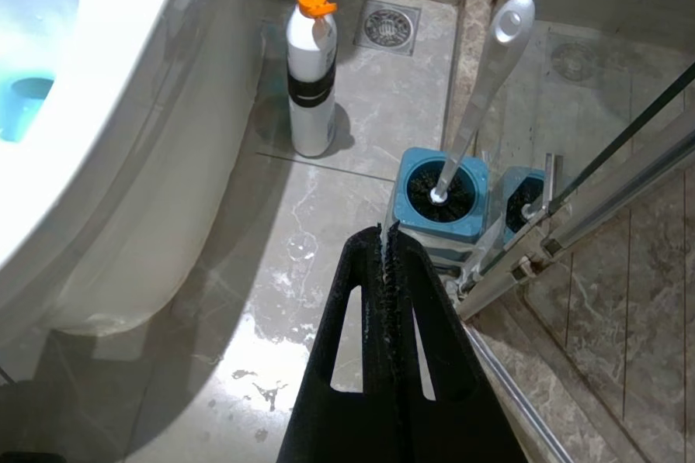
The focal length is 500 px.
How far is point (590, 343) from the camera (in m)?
0.676
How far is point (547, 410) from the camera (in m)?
0.619
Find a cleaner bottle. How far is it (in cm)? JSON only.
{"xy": [310, 74], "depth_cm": 58.6}
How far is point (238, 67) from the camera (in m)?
0.696
